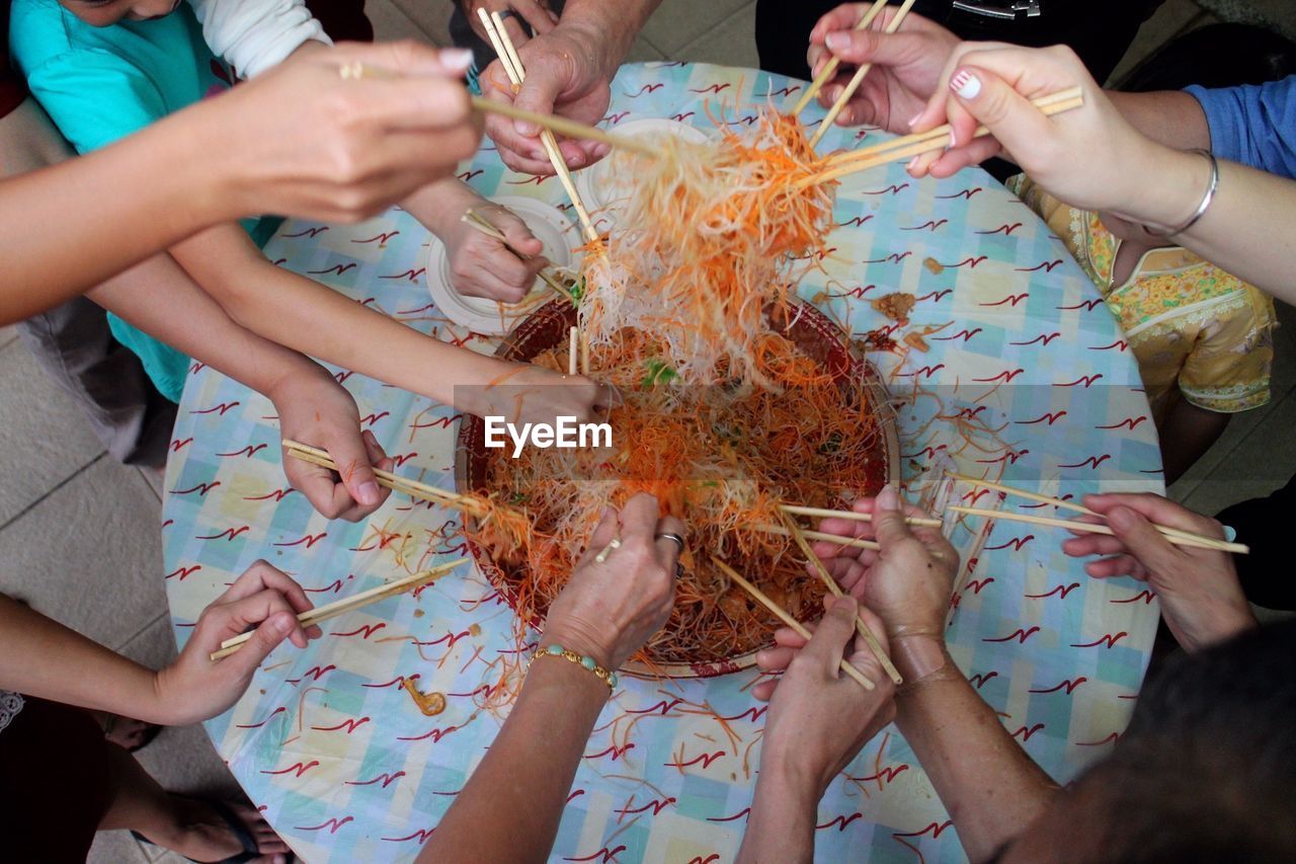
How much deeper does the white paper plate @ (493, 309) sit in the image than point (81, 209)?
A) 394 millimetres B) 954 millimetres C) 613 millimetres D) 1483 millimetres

A

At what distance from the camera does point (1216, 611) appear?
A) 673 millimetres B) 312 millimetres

A

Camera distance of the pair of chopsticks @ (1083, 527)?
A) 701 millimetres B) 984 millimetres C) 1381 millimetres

A

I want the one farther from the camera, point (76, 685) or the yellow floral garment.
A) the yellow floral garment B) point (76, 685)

A

